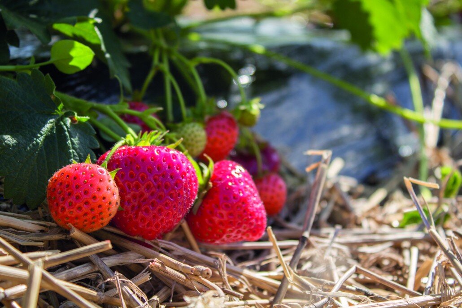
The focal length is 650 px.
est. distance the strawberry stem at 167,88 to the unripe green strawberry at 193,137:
3.4 centimeters.
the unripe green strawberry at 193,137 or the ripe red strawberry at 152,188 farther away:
The unripe green strawberry.
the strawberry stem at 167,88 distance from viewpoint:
30.4 centimeters.
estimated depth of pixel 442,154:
41.4 centimeters.
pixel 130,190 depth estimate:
24.3 centimeters.
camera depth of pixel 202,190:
27.2 centimeters.
